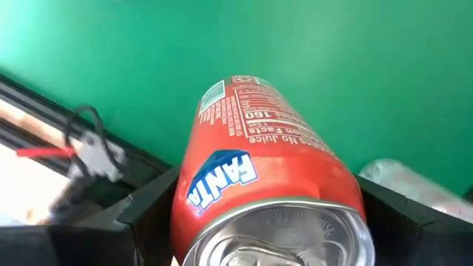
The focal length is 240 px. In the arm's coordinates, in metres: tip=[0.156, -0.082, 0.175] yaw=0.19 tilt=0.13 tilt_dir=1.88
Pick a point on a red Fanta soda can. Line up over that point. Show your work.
Red Fanta soda can: at (270, 188)
Going straight down, the gripper lands at: (260, 177)
Offset right in the picture ≈ -0.001 m
Offset up in the picture ≈ 0.016 m (as if seen from straight overhead; perspective puts the point's pixel below the landing spot)
Picture right, in the arm's axes = (cos(yaw), sin(yaw)) = (cos(0.19), sin(0.19)) = (0.982, 0.189)
Picture up, in the arm's axes = (-sin(yaw), cos(yaw)) = (-0.189, 0.982)
Move = offset right × picture right + offset up × picture up = -0.001 × (0.982, 0.189) + 0.016 × (-0.189, 0.982) = (-0.004, 0.016) m
New position = tip + move = (0.156, -0.082) + (-0.004, 0.016) = (0.152, -0.066) m
Length of the move = √((-0.004)² + 0.016²) = 0.016 m
Already lined up (within 0.02 m)? 0.016 < 0.02, so yes
